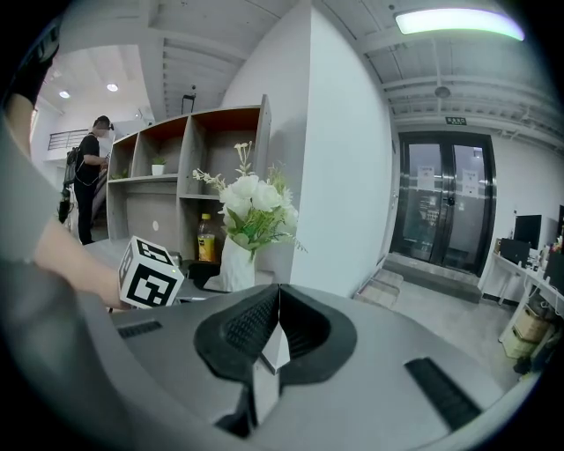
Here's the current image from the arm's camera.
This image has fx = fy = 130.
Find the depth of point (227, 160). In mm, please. 466mm
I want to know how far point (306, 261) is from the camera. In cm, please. 47.7cm
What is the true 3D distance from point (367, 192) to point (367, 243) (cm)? 40.3cm
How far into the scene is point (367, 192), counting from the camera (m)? 0.741m
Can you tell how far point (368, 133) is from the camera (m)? 0.680m
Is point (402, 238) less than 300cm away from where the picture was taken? yes
